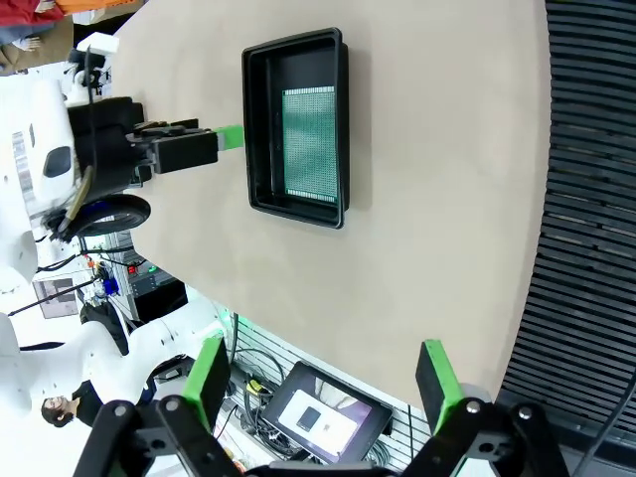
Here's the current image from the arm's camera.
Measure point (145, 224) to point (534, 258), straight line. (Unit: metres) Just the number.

0.792

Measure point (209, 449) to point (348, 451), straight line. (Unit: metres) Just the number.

0.598

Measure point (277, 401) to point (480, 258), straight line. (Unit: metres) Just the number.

0.563

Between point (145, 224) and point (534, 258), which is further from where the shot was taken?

point (145, 224)

